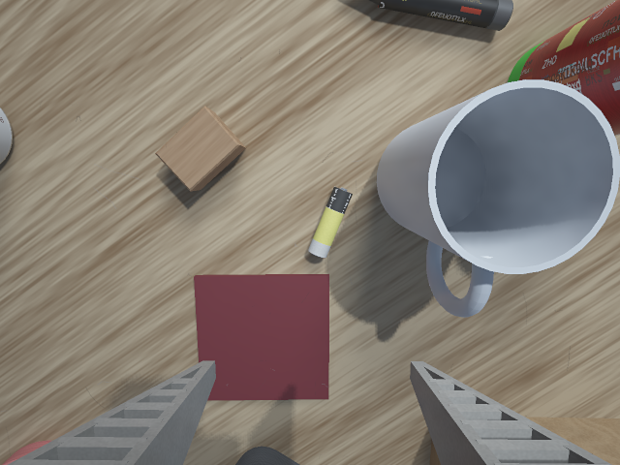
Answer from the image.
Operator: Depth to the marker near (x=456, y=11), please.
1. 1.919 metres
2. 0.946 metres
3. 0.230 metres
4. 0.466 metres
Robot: 3
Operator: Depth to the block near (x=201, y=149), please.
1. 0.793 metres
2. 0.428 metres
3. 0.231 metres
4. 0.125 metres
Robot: 3
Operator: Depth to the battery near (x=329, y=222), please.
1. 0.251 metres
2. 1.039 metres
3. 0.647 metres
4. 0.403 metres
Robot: 1
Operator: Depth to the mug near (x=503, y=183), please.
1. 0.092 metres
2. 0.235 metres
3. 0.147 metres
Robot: 2
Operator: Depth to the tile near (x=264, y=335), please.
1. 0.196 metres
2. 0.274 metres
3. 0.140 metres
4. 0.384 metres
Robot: 2
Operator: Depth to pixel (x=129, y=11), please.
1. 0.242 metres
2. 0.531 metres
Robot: 1
